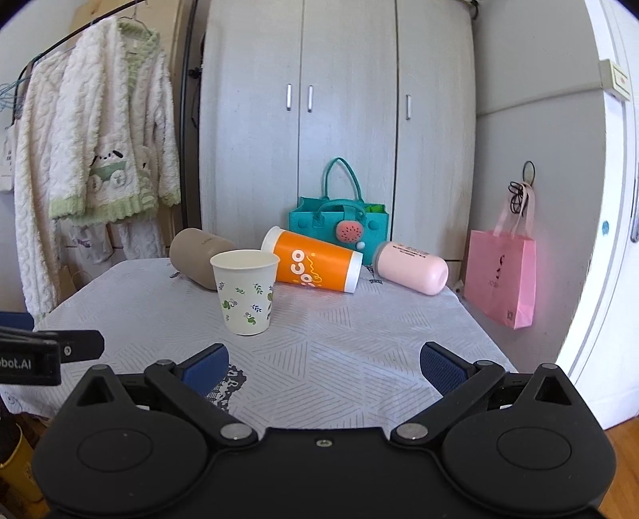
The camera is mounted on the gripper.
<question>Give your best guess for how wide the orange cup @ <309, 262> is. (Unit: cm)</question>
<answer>Something like 6.6 cm.</answer>
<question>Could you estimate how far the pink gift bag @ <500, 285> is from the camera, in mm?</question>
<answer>796 mm.</answer>
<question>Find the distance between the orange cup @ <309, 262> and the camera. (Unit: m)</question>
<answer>0.399 m from the camera.</answer>
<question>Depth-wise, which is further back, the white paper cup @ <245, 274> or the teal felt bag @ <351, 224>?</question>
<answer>The teal felt bag is farther.</answer>
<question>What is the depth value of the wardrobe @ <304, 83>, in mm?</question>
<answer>Roughly 860 mm.</answer>
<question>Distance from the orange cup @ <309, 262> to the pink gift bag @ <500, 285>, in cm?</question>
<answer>Estimated: 69.0 cm.</answer>
